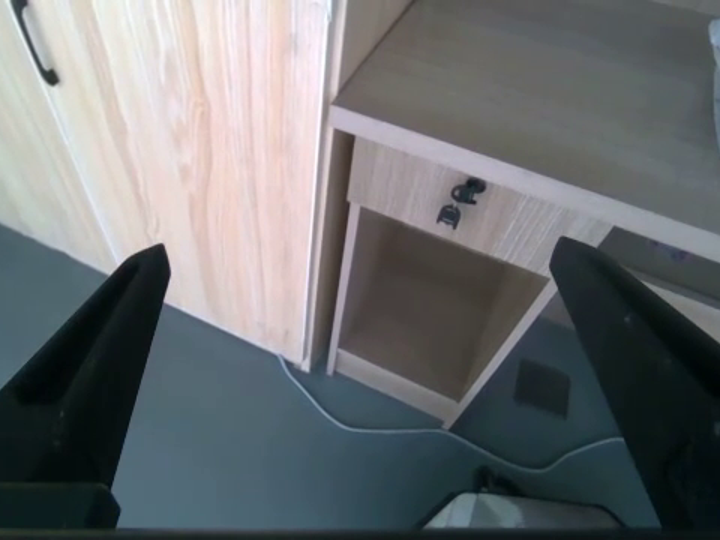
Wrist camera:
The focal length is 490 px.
[request] Looking at this photo, is the grey floor at (207, 435) farther from the camera than the surface at (209, 216)? Write 1 for yes and 0 for no.
[reply] 1
[request] What's the range from the camera to the surface at (522, 69)? I need it in cm. Answer in a sentence.
[reply] Looking through the camera, the surface at (522, 69) is about 62.7 cm away.
[request] between the surface at (479, 401) and the surface at (305, 191) which is further from camera
Answer in a sentence.
[reply] Comparing the surface at (479, 401) with the surface at (305, 191), the object at greater depth is the surface at (479, 401).
[request] Depth estimate for the surface at (512, 383), please. I need it in cm. Answer in a sentence.
[reply] From where the picture was taken, the surface at (512, 383) is about 116.5 cm away.
[request] I need to know if the surface at (413, 216) is closer than 30 cm to the camera. Write 1 for yes and 0 for no.
[reply] 0
